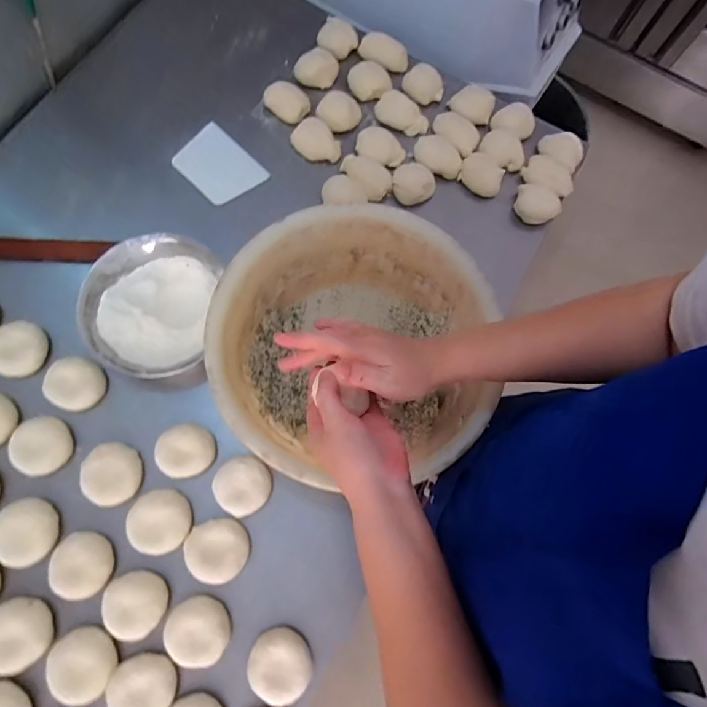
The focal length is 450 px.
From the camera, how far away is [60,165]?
730mm

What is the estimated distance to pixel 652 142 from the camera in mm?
1727

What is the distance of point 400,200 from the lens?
27.29 inches

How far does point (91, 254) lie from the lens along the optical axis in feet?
2.038

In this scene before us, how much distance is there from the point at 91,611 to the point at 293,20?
94.1cm

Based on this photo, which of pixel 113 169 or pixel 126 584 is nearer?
pixel 126 584

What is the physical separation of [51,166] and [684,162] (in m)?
2.105

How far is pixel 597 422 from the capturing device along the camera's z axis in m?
0.277

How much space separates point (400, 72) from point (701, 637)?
835 millimetres

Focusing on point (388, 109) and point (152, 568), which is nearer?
point (152, 568)

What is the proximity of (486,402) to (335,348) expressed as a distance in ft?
0.618

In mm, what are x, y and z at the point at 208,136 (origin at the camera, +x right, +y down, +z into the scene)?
(-227, -338, 703)

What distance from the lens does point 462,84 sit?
77.2cm

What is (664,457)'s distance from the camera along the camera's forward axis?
0.754 feet

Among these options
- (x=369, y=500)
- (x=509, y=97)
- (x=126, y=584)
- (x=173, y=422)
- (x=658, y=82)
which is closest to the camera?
(x=369, y=500)

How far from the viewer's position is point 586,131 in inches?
44.58

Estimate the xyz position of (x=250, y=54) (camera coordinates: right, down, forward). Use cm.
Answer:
(-17.5, -50.7, 76.4)

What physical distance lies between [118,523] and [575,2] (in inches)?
45.27

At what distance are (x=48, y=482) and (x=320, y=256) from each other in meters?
0.441

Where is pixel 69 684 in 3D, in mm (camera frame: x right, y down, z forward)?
(-301, 351, 478)

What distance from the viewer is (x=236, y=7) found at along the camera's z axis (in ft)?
2.557

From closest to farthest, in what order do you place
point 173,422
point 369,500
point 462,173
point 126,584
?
point 369,500, point 126,584, point 173,422, point 462,173

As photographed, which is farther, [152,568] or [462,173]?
[462,173]
